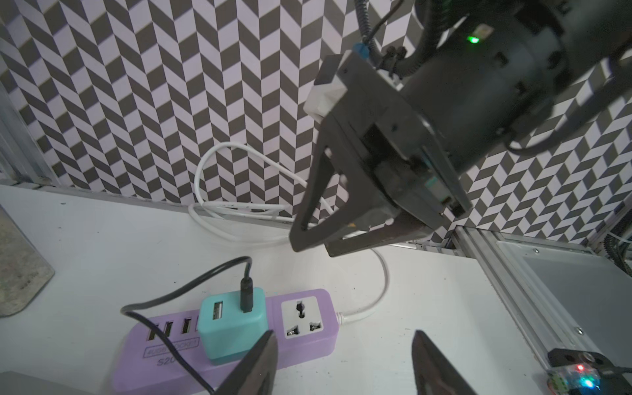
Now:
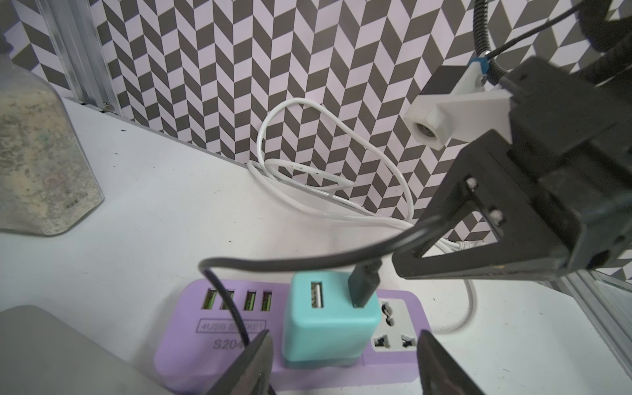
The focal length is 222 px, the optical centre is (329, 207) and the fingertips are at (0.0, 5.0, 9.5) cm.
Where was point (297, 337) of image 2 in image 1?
[206, 343]
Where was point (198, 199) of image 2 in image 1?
[143, 252]
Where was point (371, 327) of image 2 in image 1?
[258, 322]
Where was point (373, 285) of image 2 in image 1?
[248, 295]
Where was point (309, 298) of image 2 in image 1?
[211, 314]
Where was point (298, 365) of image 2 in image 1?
[223, 361]
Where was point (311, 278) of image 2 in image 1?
[214, 300]
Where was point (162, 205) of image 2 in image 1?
[110, 264]
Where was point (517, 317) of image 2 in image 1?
[424, 286]
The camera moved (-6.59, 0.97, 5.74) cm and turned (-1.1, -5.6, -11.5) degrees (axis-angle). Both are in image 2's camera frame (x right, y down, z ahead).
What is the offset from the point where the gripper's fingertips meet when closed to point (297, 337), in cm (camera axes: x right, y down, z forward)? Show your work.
Match in image 1: (206, 343)
Lens distortion: small
Without the rotation = (206, 343) rotated by (1.1, 5.6, 11.5) degrees = (212, 307)
Parallax in x = 212 − 297 = -85 px
Pixels from centre = 212 − 329 = -117 px
Depth = (focal length × move right − pixels from centre × move ahead) / parallax = (222 × (-6.59) − (-117) × 5.74) / (-85) = (-1462.98 − (-671.58)) / (-85) = -791.4 / (-85) = 9.3 cm
Right of the camera ≈ -1.4 cm
Down from the camera ≈ 5.1 cm
From the fingertips = (right, down, depth) − fingertips = (-1.4, 5.1, 9.3) − (0.0, 5.0, 9.5) = (-1.4, 0.1, -0.2) cm
Is that point where the fingertips would close? yes
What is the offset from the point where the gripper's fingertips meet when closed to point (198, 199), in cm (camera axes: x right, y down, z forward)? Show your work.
Match in image 1: (143, 252)
Lens distortion: small
Without the rotation = (143, 252) rotated by (1.1, 5.6, 11.5) degrees = (173, 211)
Parallax in x = 173 − 198 = -25 px
Pixels from centre = 173 − 329 = -156 px
Depth = (focal length × move right − pixels from centre × move ahead) / parallax = (222 × (-6.59) − (-156) × 5.74) / (-25) = (-1462.98 − (-895.44)) / (-25) = -567.54 / (-25) = 22.7 cm
Right of the camera ≈ -13.6 cm
Down from the camera ≈ -0.8 cm
From the fingertips = (right, down, depth) − fingertips = (-13.6, -0.8, 22.7) − (0.0, 5.0, 9.5) = (-13.6, -5.8, 13.2) cm
Is that point where the fingertips would close? no
